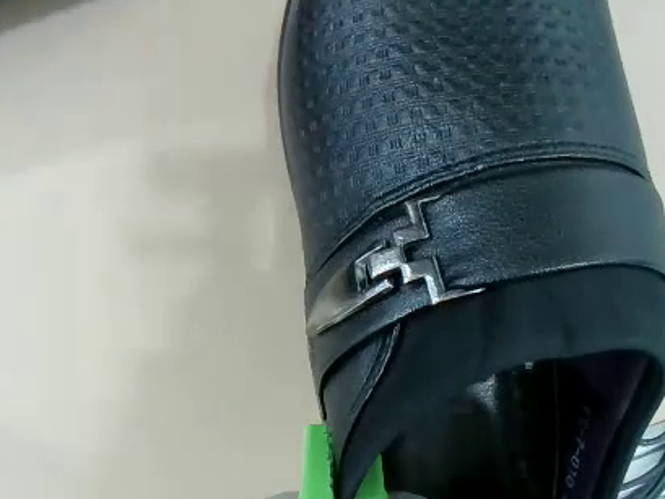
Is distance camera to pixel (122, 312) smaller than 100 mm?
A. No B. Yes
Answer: A.
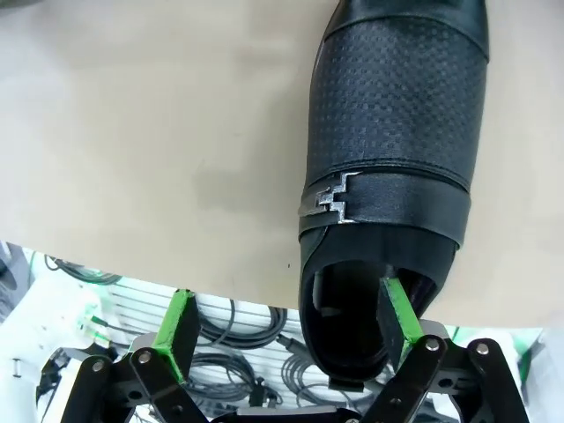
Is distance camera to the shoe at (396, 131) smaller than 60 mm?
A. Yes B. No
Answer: B.
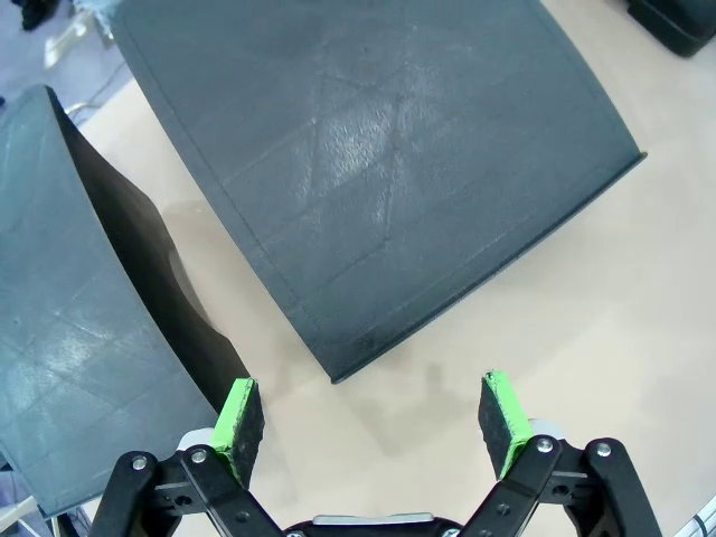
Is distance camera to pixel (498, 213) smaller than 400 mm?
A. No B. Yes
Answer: B.
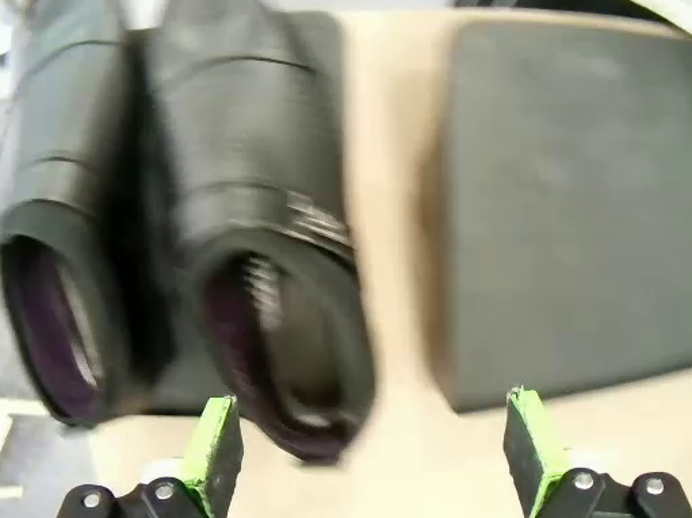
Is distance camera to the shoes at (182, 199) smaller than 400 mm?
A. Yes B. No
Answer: A.
